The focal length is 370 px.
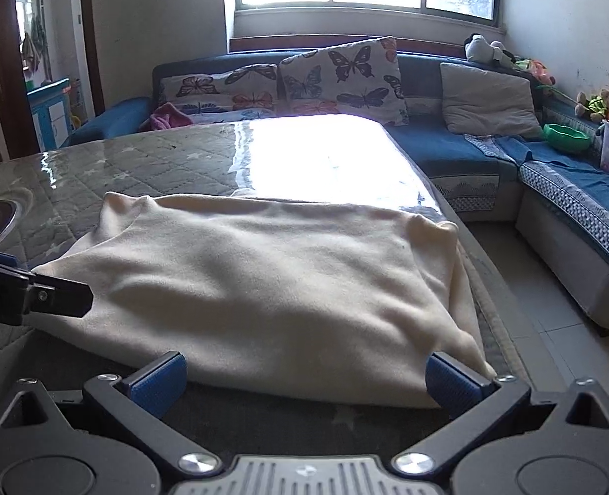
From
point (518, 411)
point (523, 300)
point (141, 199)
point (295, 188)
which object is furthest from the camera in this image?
point (523, 300)

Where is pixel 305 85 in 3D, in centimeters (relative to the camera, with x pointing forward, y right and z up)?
(171.3, 0.4, 80.4)

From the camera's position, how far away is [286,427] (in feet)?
0.495

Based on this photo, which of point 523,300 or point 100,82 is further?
point 100,82

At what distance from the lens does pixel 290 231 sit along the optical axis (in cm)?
24.7

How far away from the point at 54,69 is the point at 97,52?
7.502 feet

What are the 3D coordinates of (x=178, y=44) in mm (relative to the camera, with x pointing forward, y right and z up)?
(1742, -690, 1129)

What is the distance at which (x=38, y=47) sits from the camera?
2.643 meters

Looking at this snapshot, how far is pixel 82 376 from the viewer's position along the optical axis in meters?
0.170

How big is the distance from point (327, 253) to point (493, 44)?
7.723ft

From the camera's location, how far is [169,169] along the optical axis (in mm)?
424

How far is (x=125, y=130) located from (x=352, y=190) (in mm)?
1396

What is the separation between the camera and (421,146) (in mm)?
1503

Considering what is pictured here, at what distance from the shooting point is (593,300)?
0.988 metres

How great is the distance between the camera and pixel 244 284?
195 millimetres

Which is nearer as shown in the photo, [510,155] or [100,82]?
[510,155]

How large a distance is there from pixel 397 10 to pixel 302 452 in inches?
113.59

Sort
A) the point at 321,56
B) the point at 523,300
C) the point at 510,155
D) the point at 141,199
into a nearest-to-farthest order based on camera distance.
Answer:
1. the point at 141,199
2. the point at 523,300
3. the point at 510,155
4. the point at 321,56

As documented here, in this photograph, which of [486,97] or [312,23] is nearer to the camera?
[486,97]

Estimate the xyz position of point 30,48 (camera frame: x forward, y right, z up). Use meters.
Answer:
(2.508, -2.701, 2.022)

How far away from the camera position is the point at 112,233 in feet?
0.814

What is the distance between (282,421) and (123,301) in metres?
0.113

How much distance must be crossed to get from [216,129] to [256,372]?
496mm
